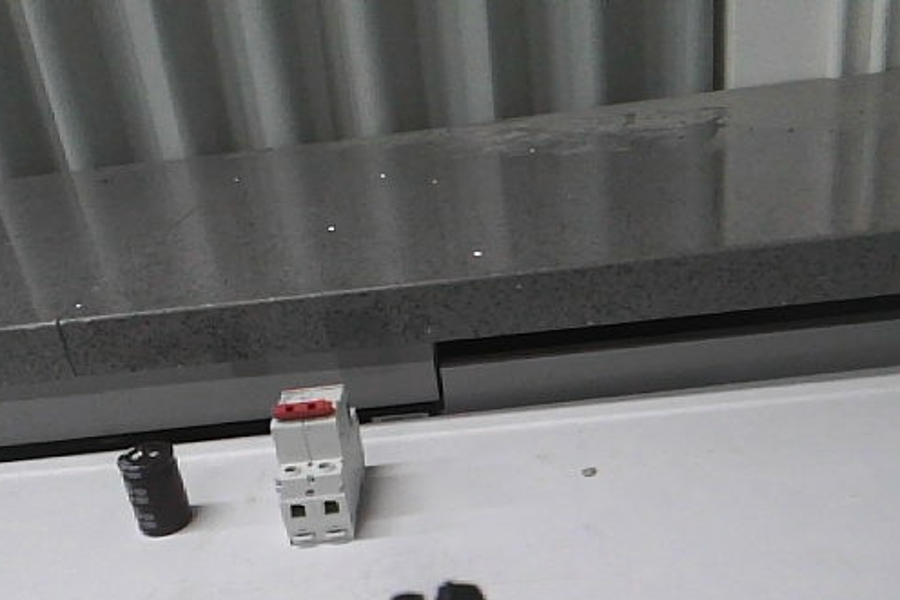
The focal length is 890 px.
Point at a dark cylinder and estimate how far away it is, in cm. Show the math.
Location: (151, 472)
Edges: (141, 444), (171, 534)
Size in pixels = √((171 - 141)² + (534 - 444)²) = 95 px
True size ≈ 5.3 cm
Depth = focal length × true size / size in pixels = 890 × 5.3 / 95 = 49.7 cm
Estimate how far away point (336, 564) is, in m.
0.46
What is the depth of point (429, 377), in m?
0.59
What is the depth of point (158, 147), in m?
1.05
